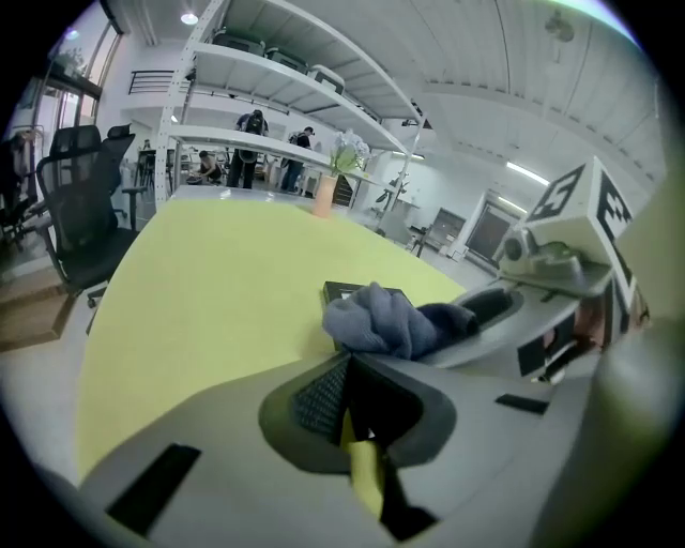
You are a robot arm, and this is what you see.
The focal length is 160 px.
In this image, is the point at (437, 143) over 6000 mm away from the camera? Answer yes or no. no
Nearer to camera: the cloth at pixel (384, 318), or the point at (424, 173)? the cloth at pixel (384, 318)
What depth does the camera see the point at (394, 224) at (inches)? about 61.1 in
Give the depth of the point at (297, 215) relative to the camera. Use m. about 0.451 m
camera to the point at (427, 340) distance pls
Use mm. about 82 mm
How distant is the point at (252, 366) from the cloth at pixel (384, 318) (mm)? about 97 mm
